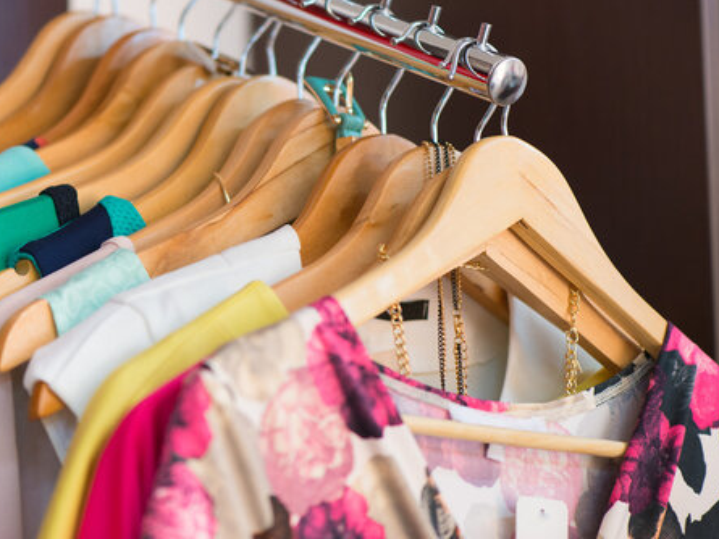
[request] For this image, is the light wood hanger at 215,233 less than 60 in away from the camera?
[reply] Yes
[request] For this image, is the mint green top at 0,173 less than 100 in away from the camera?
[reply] Yes
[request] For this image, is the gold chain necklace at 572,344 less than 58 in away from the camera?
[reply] Yes
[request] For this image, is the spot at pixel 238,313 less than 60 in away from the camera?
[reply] Yes
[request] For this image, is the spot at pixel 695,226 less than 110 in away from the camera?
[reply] Yes
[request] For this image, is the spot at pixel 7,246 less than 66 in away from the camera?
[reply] Yes
